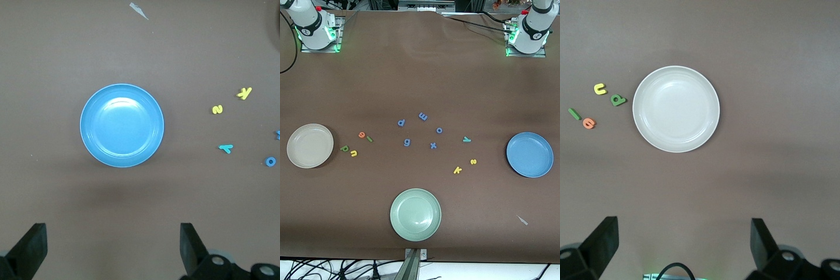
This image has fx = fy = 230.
The blue plate at (121,125) has a depth from the camera of 549 mm.
From the lens, the surface at (239,41) is about 551 mm away.
In camera coordinates, the surface at (109,53) has a depth of 529 mm.
Along the camera's viewing axis, the surface at (44,193) is 559 mm out.
